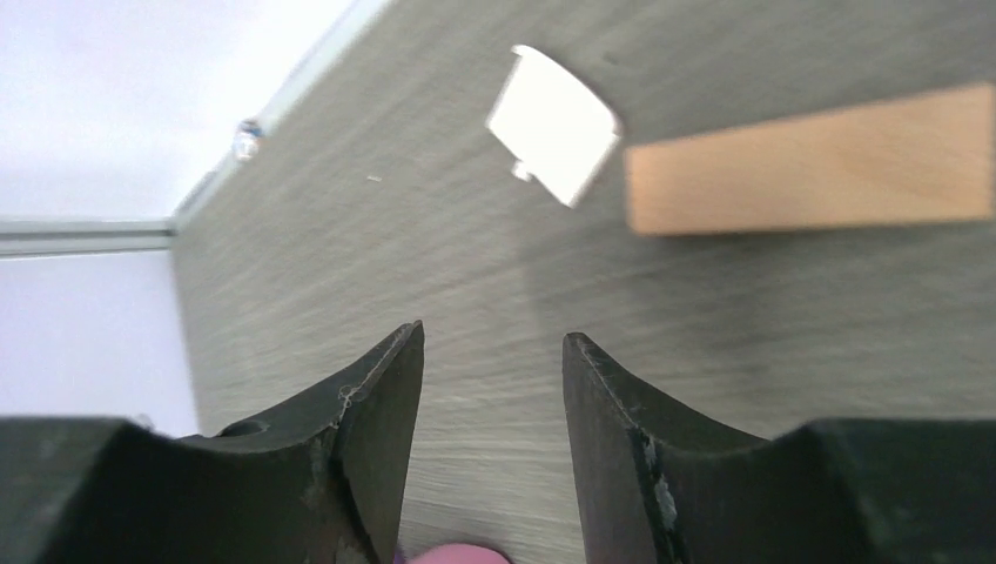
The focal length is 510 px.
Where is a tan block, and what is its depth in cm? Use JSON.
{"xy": [883, 163], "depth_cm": 10.3}
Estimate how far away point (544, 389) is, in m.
0.191
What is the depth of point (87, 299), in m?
0.549
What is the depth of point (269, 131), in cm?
34.6
